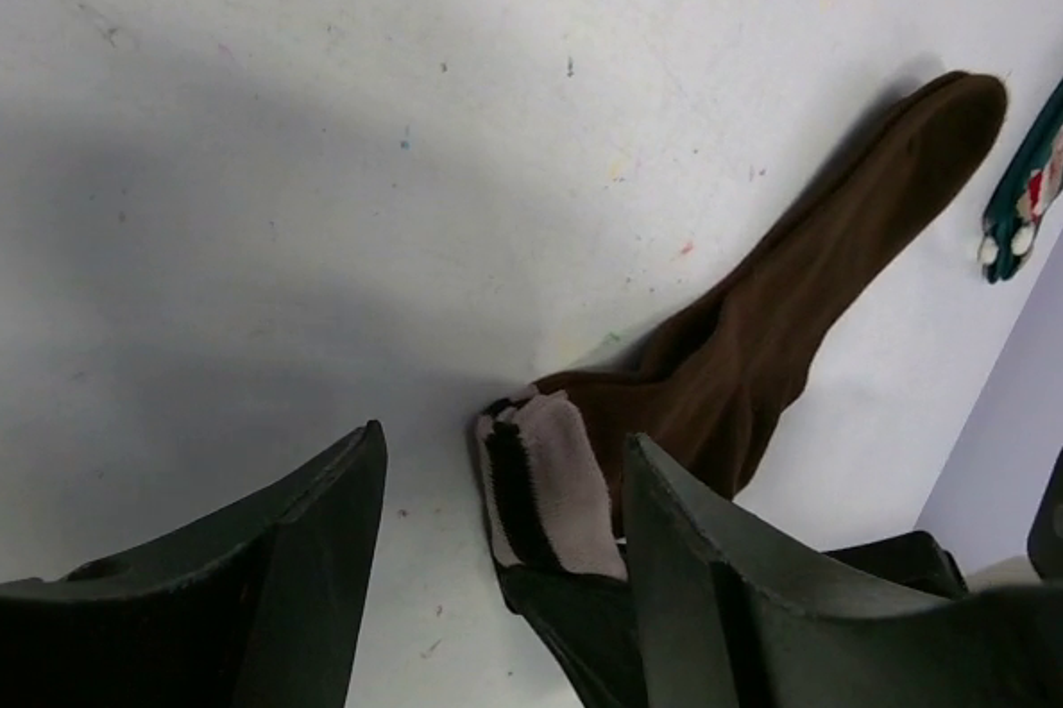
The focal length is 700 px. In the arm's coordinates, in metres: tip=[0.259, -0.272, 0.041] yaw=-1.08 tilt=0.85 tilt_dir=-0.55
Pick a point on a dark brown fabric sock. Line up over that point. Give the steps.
Dark brown fabric sock: at (718, 374)
Spot straight below the gripper: (417, 392)
Gap right in the picture: about 0.117 m
Gap up in the picture: about -0.034 m (measured in the arm's xy plane; from this camera angle, the point appears above the landing spot)
Picture right, in the arm's axes = (cos(yaw), sin(yaw)) = (cos(-1.08), sin(-1.08)) = (0.471, -0.882)
Picture up, in the arm's axes = (-sin(yaw), cos(yaw)) = (0.882, 0.471)
Move = gap right * picture right + gap up * picture up = 0.117 * (0.471, -0.882) + (-0.034) * (0.882, 0.471) = (0.025, -0.119) m
New position = tip + move = (0.259, -0.272) + (0.025, -0.119) = (0.284, -0.391) m
Length of the move = sqrt(0.025^2 + (-0.119)^2) = 0.122 m
Lined up before the move (within 0.02 m)? 0.122 >= 0.02, so no
